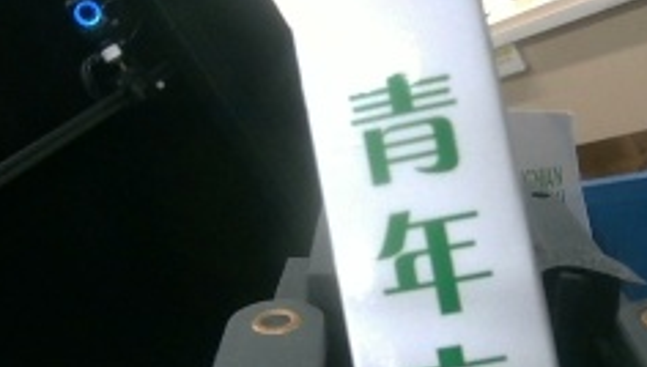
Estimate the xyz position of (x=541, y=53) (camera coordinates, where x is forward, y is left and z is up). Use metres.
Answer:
(1.431, -0.541, 0.323)

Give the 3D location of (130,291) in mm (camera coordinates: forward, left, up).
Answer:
(1429, 443, -252)

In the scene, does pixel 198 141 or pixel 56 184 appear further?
pixel 198 141

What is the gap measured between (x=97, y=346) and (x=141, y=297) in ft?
0.466

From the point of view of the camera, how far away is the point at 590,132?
1.489 metres

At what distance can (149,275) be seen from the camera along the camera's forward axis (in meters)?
1.465

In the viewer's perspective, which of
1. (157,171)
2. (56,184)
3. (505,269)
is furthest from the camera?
(157,171)

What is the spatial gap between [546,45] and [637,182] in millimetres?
1258

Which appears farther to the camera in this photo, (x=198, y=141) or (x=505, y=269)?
(x=198, y=141)

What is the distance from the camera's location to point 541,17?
136.8cm

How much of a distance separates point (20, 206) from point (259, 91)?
0.602 m

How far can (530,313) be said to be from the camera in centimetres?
6.6

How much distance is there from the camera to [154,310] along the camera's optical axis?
4.790 feet

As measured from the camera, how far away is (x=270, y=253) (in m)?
1.689

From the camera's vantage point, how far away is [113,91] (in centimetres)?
144.8

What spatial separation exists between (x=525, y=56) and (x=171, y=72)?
0.883m

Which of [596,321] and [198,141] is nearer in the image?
[596,321]

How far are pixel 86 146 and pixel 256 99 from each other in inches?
16.46

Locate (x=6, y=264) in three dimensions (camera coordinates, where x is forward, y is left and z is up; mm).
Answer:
(1276, 641, -165)

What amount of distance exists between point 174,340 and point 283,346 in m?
1.500

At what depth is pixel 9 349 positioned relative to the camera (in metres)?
1.261

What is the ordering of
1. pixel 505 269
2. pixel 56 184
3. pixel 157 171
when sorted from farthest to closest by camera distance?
pixel 157 171, pixel 56 184, pixel 505 269

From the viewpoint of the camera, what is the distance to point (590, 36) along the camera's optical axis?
4.394 ft
